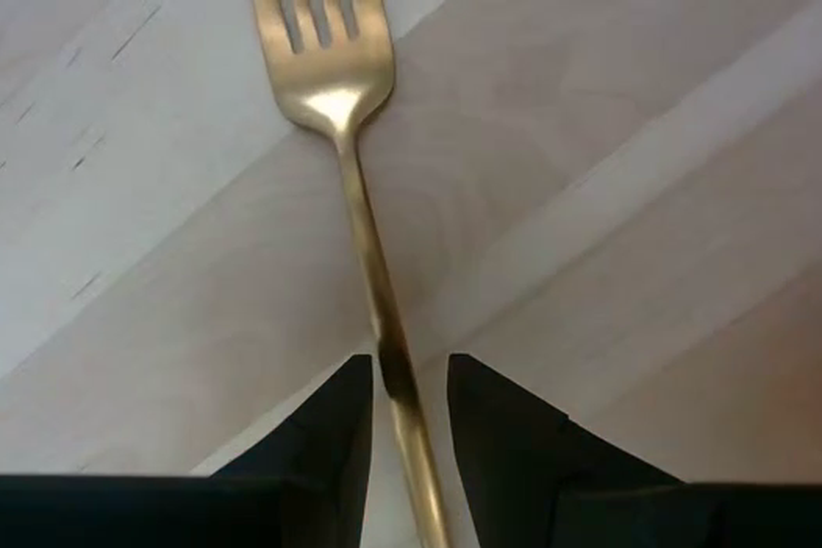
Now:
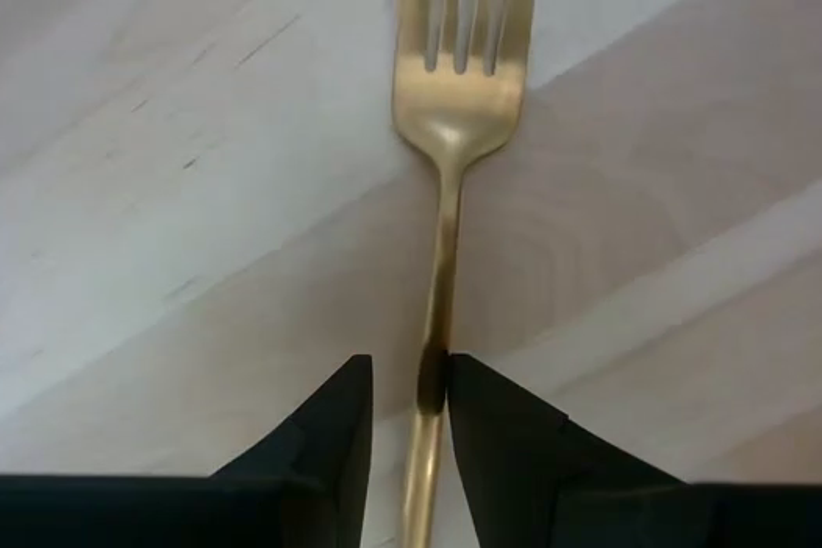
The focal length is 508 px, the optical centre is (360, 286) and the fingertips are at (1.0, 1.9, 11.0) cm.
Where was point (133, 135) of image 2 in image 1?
[21, 142]
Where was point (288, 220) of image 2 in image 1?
[182, 203]
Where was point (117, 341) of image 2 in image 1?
[37, 342]
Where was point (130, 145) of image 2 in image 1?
[20, 153]
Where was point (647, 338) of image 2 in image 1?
[545, 275]
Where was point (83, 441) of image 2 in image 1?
[20, 442]
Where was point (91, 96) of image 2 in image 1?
out of view
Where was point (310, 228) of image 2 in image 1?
[205, 205]
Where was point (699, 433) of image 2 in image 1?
[608, 368]
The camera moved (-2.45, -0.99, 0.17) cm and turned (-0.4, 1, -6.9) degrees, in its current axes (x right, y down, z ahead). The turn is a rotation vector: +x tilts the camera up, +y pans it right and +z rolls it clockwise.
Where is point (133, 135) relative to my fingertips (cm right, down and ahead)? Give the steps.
Same point in image 1: (21, 142)
Lens distortion: small
With the camera's turn undone = (21, 142) rotated by (0.4, -1, 6.9) degrees = (28, 96)
Disparity in x = 28 - 133 = -105 px
Pixels from centre = 28 - 360 = -332 px
Depth = (focal length * move right - pixels from centre * move ahead) / disparity = (508 * (-2.45) - (-332) * 0.17) / (-105) = (-1244.6 - (-56.44)) / (-105) = -1188.16 / (-105) = 11.3 cm
Right of the camera = (x - centre x) * depth / focal length = (133 - 360) * 11.3 / 508 = -5.0 cm
Down from the camera = (y - centre y) * depth / focal length = (135 - 286) * 11.3 / 508 = -3.4 cm
Offset = (right, down, depth) - fingertips = (-5.0, -3.4, 11.3) - (1.0, 1.9, 11.0) = (-6.0, -5.3, 0.3) cm
Between the fingers? no
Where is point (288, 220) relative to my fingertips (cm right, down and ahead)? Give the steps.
Same point in image 1: (182, 203)
Lens distortion: small
With the camera's turn undone = (182, 203) rotated by (0.4, -1, 6.9) degrees = (183, 177)
Disparity in x = 183 - 288 = -105 px
Pixels from centre = 183 - 360 = -177 px
Depth = (focal length * move right - pixels from centre * move ahead) / disparity = (508 * (-2.45) - (-177) * 0.17) / (-105) = (-1244.6 - (-30.09)) / (-105) = -1214.51 / (-105) = 11.6 cm
Right of the camera = (x - centre x) * depth / focal length = (288 - 360) * 11.6 / 508 = -1.6 cm
Down from the camera = (y - centre y) * depth / focal length = (220 - 286) * 11.6 / 508 = -1.5 cm
Offset = (right, down, depth) - fingertips = (-1.6, -1.5, 11.6) - (1.0, 1.9, 11.0) = (-2.6, -3.4, 0.6) cm
Between the fingers? no
